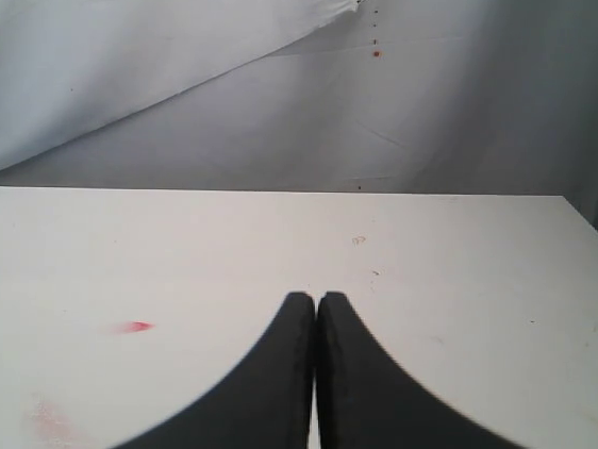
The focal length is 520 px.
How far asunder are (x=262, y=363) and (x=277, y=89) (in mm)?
890

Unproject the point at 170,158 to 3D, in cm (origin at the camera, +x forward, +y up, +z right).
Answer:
(99.8, 12.6, -24.3)

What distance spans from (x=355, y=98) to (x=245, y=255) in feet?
1.62

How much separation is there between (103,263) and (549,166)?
82.0 centimetres

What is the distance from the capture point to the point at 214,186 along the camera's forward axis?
3.373ft

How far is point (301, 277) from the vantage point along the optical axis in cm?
52.2

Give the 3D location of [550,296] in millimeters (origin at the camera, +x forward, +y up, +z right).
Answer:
(492, -67, 235)

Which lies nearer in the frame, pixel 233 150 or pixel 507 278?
pixel 507 278

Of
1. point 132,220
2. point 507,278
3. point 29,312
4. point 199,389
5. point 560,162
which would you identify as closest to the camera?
point 199,389

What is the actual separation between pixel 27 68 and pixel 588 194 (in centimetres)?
104.7

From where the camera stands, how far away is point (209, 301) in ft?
1.60

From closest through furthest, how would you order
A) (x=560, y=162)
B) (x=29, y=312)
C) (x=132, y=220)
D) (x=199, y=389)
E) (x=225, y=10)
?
1. (x=199, y=389)
2. (x=29, y=312)
3. (x=132, y=220)
4. (x=225, y=10)
5. (x=560, y=162)

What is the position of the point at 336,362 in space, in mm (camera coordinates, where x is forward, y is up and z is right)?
(86, -22, 6)

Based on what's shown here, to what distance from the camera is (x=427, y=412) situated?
0.227 ft

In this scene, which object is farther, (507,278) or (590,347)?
(507,278)

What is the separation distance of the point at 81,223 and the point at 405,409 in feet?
2.03

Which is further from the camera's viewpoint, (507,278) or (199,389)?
(507,278)

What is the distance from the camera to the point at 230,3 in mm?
857

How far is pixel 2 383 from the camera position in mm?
397

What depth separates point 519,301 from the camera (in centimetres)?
48.5

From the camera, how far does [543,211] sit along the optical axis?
65.6 cm

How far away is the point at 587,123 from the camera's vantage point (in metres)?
0.94

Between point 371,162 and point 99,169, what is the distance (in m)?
0.52
